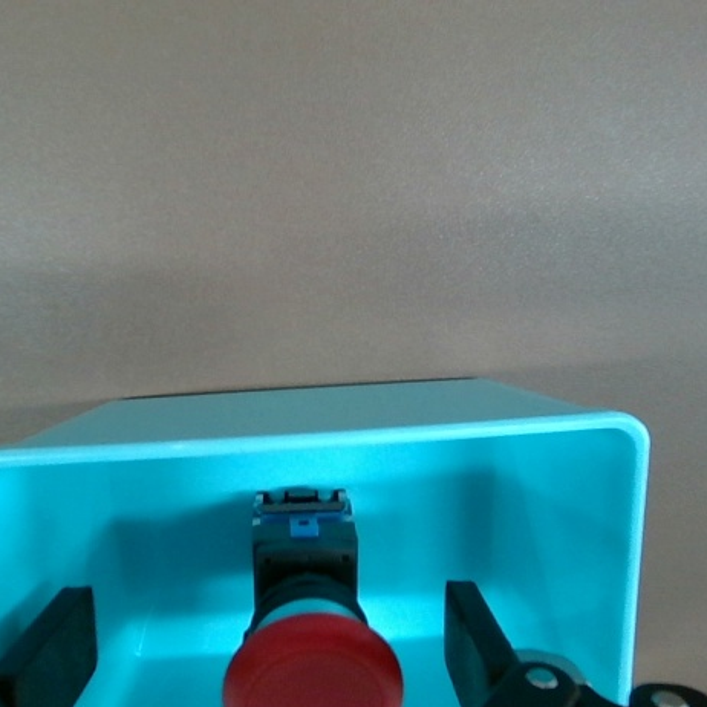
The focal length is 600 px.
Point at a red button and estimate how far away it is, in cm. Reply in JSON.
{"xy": [314, 674], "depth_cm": 12.0}
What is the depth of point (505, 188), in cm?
18.3
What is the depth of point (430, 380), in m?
0.193
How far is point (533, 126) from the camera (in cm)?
18.0
